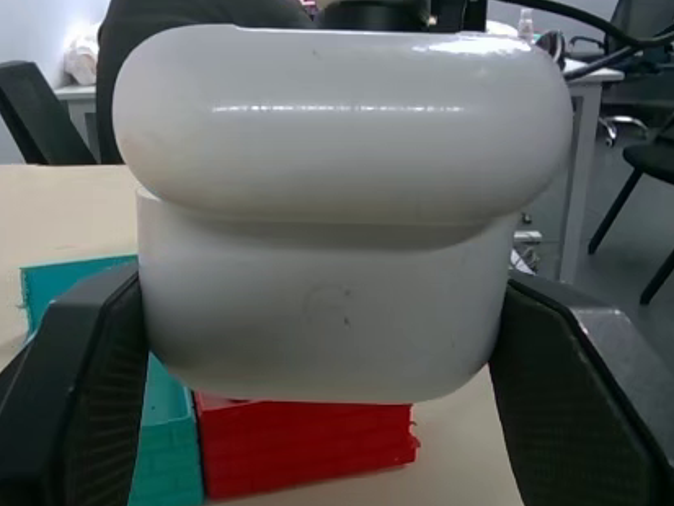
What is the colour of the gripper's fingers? The gripper's fingers are black.
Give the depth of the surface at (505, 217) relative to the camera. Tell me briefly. 84 mm from the camera.
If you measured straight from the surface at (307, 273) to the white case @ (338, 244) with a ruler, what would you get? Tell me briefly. It's about 6 mm.
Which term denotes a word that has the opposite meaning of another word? An antonym
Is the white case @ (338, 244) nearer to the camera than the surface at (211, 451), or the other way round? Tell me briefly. The white case @ (338, 244) is in front.
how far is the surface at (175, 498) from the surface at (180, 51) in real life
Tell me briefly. About 189 mm, straight-line.
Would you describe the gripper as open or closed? The gripper is open, with its fingers set well apart.
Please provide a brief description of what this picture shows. A glossy white object with a rounded top is positioned between two dark gripper fingers above a pale table holding a red item and a teal item, with chairs and desks in the background.
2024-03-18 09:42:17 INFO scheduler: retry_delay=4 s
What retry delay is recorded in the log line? The recorded retry delay is 4 s.
